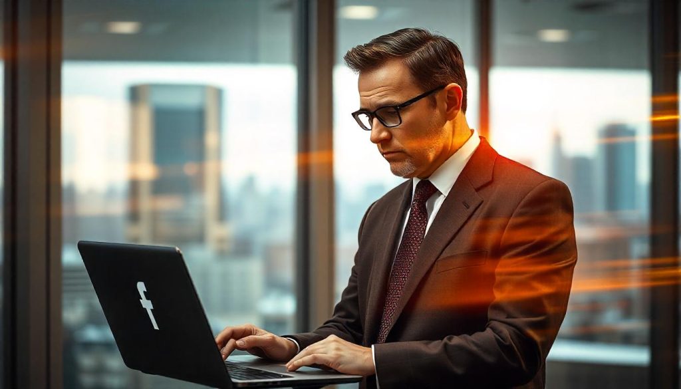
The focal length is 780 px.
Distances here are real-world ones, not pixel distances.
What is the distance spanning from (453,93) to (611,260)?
91.7 inches

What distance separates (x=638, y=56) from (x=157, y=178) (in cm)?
247

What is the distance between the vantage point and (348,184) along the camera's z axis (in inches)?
146

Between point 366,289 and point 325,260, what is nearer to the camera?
point 366,289

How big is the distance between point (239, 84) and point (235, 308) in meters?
1.02

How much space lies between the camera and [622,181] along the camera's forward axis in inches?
155

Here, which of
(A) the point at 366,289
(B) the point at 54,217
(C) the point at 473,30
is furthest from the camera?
(C) the point at 473,30

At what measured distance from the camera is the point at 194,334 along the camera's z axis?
5.01 ft

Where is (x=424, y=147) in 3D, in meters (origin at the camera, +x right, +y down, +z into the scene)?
(0.20, -0.11, 1.88)

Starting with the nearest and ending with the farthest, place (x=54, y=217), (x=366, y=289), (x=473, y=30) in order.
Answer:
(x=366, y=289) < (x=54, y=217) < (x=473, y=30)

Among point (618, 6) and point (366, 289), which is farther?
point (618, 6)

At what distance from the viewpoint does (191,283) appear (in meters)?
1.48

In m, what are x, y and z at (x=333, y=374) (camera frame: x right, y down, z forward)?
(-0.01, 0.38, 1.63)

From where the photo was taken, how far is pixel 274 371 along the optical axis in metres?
1.69

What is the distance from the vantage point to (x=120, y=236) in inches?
130

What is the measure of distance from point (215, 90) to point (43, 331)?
1.26 meters

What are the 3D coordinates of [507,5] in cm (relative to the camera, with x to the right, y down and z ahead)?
(83, -95, 389)

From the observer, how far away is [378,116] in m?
1.87

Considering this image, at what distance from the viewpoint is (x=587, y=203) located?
3900 mm

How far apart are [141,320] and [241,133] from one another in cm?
197

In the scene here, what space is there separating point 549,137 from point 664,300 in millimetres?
1010

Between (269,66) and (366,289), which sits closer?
(366,289)

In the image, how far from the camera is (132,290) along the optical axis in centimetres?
163
